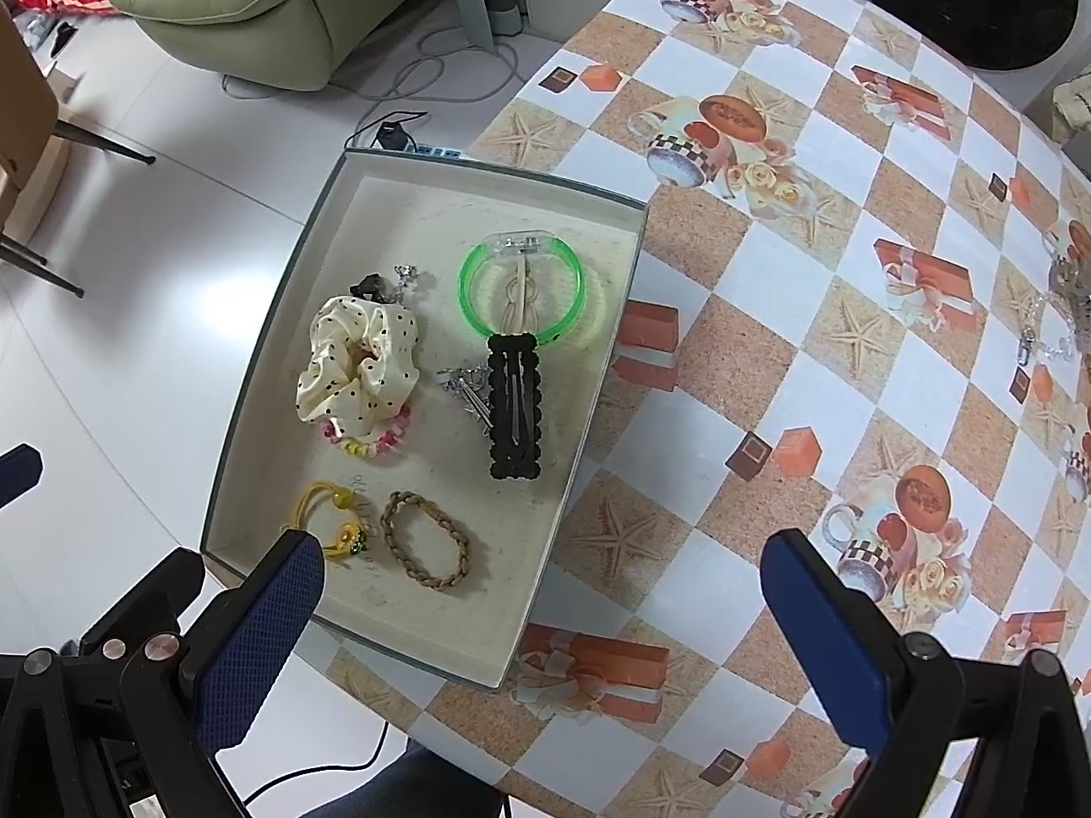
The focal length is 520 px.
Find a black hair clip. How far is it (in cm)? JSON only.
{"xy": [514, 365], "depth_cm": 29.2}
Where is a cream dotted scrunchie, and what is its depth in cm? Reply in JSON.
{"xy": [359, 380], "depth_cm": 27.6}
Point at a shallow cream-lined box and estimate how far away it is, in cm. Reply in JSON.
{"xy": [383, 213], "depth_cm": 34.1}
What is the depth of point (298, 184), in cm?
102.4
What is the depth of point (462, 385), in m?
0.303
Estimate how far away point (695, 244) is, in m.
0.320
